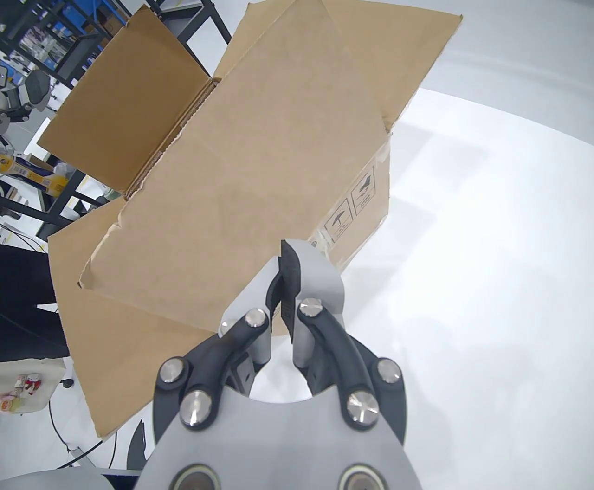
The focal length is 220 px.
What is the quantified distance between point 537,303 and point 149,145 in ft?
1.75

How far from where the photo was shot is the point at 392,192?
1.147 feet

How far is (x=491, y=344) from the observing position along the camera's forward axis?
0.817 ft

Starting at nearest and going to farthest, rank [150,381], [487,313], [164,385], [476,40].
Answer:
[164,385] < [150,381] < [487,313] < [476,40]

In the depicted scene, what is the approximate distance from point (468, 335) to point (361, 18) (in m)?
0.38

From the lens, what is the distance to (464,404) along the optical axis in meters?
0.24

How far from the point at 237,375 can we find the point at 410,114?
1.504 ft

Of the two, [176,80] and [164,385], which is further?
[176,80]

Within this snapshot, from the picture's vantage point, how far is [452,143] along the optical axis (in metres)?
0.33

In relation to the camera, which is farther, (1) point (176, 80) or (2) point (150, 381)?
(1) point (176, 80)

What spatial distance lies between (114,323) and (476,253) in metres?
0.42

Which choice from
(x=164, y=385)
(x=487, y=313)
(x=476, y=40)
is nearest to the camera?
(x=164, y=385)

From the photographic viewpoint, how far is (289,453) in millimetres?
50

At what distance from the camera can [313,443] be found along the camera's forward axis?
5.1 centimetres

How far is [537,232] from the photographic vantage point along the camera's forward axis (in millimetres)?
260

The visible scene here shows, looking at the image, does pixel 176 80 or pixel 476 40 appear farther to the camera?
pixel 476 40

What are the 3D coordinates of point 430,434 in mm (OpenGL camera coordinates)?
(157, -221, -245)

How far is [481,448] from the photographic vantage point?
0.22 metres

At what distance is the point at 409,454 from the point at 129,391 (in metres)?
0.30

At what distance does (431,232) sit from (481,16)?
1.76 m

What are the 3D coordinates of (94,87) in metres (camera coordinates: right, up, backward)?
(-0.240, 0.185, -0.249)

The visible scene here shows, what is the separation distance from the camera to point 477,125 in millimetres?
326

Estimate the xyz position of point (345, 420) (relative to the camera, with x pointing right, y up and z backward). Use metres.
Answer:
(0.013, -0.045, -0.056)
